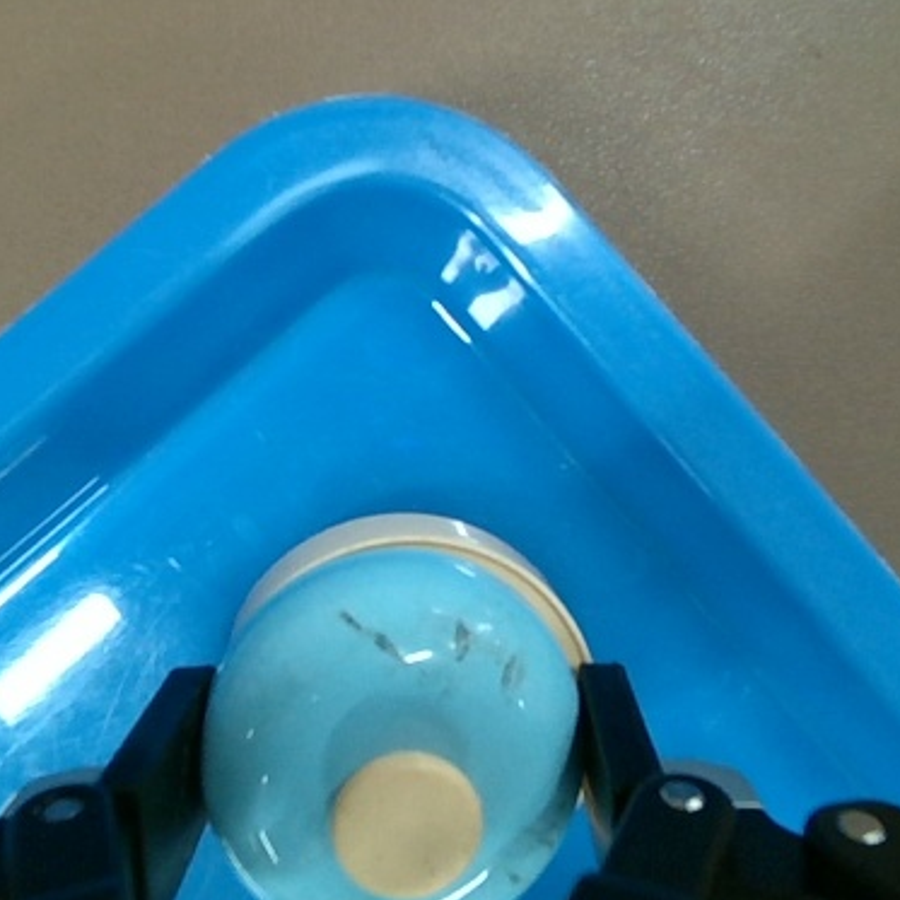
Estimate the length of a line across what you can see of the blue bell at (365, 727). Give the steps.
Actual span ~ 5.6 cm
Edge pixels: (206, 721), (578, 735)
Apparent span = sqrt((578 - 206)**2 + (735 - 721)**2) = 372 px
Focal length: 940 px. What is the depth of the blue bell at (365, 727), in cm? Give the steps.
Distance from the camera = focal length * actual span / apparent span = 940 * 5.6 / 372 = 14.2 cm
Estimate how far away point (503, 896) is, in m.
0.137
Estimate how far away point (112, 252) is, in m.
0.141
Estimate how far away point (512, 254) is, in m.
0.147
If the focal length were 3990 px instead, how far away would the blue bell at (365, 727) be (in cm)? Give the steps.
Distance from the camera = focal length * actual span / apparent span = 3990 * 5.6 / 372 = 60.1 cm
